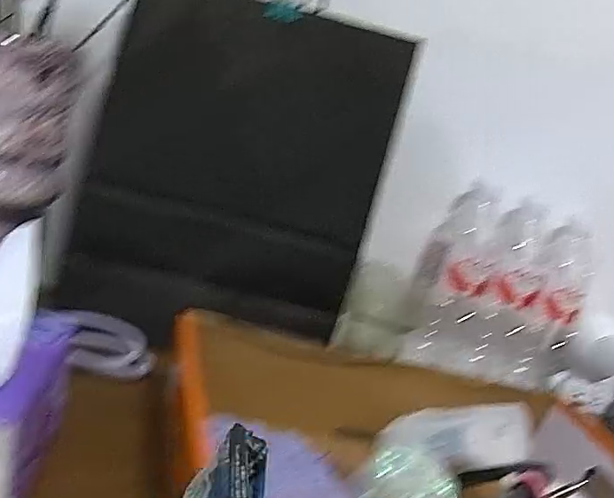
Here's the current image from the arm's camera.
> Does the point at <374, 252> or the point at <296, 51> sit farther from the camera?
point at <374, 252>
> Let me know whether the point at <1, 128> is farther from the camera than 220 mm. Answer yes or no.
Yes.
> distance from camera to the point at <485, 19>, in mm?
673
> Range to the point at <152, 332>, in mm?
557
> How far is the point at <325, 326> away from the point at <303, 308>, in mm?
27
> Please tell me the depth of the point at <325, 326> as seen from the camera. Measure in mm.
593
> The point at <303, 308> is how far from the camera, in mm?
586
